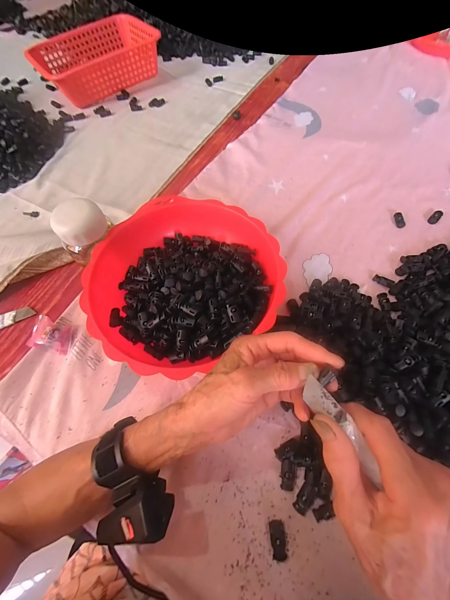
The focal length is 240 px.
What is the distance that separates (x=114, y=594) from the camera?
0.916 ft

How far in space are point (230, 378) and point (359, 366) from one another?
162mm

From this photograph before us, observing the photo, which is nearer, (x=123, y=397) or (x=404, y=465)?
(x=404, y=465)

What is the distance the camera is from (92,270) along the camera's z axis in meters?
0.310

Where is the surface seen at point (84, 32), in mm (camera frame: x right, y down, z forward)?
(-372, -705, 645)

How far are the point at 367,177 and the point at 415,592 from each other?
54.9 cm

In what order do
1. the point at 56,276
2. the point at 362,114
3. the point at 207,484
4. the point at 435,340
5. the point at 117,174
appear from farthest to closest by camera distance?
the point at 362,114 → the point at 117,174 → the point at 56,276 → the point at 435,340 → the point at 207,484

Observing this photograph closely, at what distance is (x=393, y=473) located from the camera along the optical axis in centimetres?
15.2

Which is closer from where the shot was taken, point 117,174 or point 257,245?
point 257,245

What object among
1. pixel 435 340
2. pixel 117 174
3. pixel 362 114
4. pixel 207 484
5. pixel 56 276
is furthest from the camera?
pixel 362 114

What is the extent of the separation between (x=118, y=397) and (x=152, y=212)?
0.842 feet

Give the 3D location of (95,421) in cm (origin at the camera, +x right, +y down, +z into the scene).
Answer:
(-15.7, 14.7, 29.5)

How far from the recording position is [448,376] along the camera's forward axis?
265mm

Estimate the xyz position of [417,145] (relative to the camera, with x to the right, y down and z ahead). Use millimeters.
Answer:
(404, -325, 513)

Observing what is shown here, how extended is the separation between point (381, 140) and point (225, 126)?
340 millimetres

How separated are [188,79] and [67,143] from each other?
39.0 cm

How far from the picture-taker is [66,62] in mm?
658

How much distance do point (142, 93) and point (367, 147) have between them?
1.870 ft

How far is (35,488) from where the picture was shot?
0.225 meters

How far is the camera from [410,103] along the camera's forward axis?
592 mm

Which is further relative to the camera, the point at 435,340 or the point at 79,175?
the point at 79,175

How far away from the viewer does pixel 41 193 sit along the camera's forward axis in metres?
0.469

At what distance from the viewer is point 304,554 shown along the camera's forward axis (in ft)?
0.759
